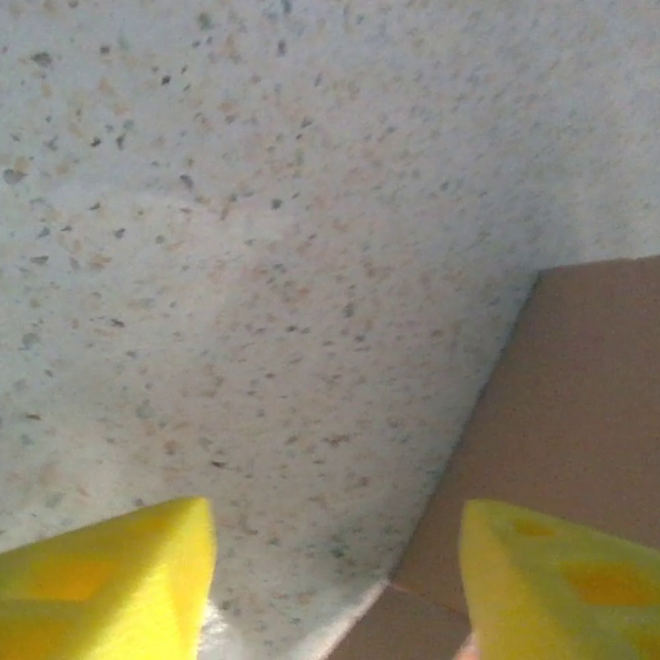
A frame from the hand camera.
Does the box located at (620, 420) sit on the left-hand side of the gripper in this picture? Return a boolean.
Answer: False
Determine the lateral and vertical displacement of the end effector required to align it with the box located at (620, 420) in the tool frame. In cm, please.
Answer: 8.7 to the right, 2.6 down
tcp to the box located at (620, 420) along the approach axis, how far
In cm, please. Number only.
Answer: 6.7
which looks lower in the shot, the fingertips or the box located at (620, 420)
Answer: The fingertips
